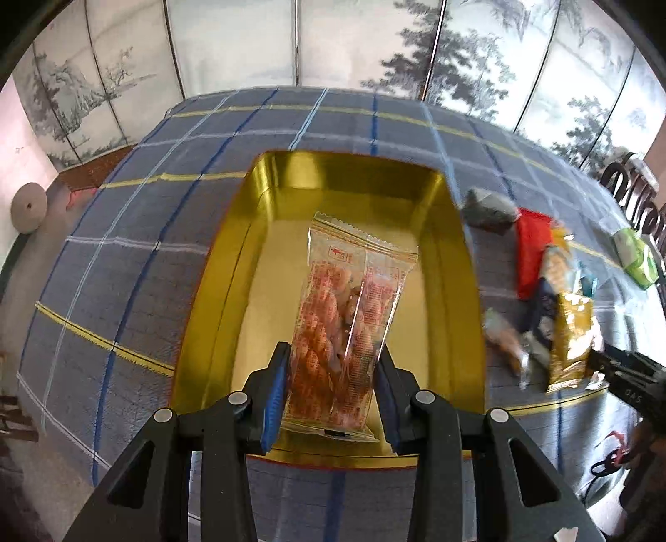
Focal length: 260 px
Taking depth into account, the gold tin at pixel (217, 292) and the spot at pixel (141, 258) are 5 in apart.
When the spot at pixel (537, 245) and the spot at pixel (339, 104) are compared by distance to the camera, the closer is the spot at pixel (537, 245).
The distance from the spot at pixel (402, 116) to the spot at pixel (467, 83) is 26 in.
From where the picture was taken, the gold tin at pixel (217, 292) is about 7 in away.
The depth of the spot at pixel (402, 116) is 15 in.
